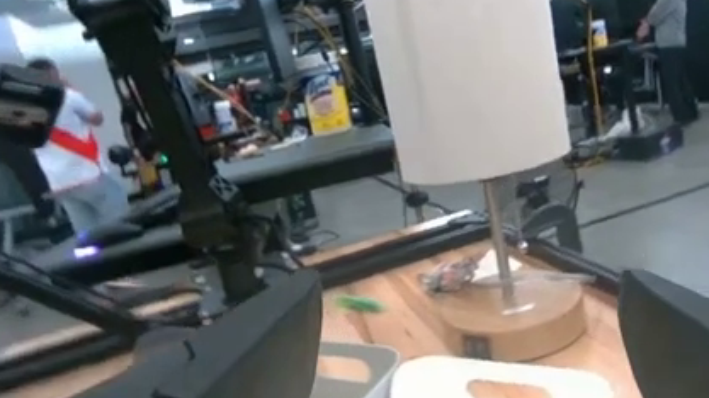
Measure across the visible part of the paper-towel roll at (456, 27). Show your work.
Physical size ≈ 13.6 cm
Opposite edges: (375, 42), (547, 12)
Size in pixels = √((547 − 375)² + (42 − 12)²) = 175 px
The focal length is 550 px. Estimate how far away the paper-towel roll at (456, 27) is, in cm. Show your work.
Distance = focal length × physical size ÷ size in pixels = 550 × 13.6 ÷ 175 = 42.7 cm
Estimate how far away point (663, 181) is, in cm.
401.5
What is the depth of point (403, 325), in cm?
60.8
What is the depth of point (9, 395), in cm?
65.4
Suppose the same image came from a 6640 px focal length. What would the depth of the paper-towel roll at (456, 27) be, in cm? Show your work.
Distance = focal length × physical size ÷ size in pixels = 6640 × 13.6 ÷ 175 = 516.0 cm
